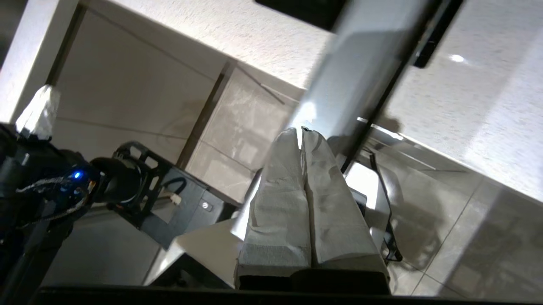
Distance of the spot at pixel (32, 44) from the lens? Reply in plain English. -> Its depth is about 690 mm.
Is the distance from the camera to the spot at pixel (138, 198) greater than the distance to the spot at pixel (240, 170)? (yes/no) -> no
Depth reading at the spot at pixel (497, 109)? Reply in plain English. -> Looks like 352 mm.
Check which of the spot at pixel (411, 267) and the spot at pixel (71, 65) is farther from the camera. Reply in plain English. -> The spot at pixel (411, 267), it's more distant.
Calculate the distance from the spot at pixel (138, 198) to the spot at pixel (32, 44). Reply in plain English. -> Roughly 515 mm.
Tell me the distance from the viewpoint to the spot at pixel (198, 214). Reply in plain English. -> Around 526 mm.
